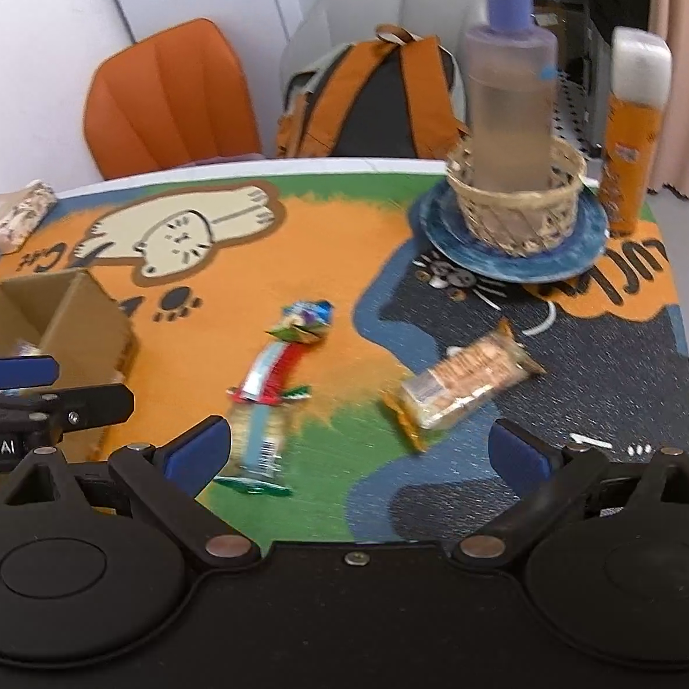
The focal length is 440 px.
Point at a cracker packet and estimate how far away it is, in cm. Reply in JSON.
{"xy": [430, 401], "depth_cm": 26.4}
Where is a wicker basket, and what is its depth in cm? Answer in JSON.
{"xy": [523, 223], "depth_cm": 29.4}
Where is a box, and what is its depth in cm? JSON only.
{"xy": [61, 312], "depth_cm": 27.6}
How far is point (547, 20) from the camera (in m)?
2.001
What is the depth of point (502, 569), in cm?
5.2
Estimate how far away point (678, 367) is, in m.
0.259
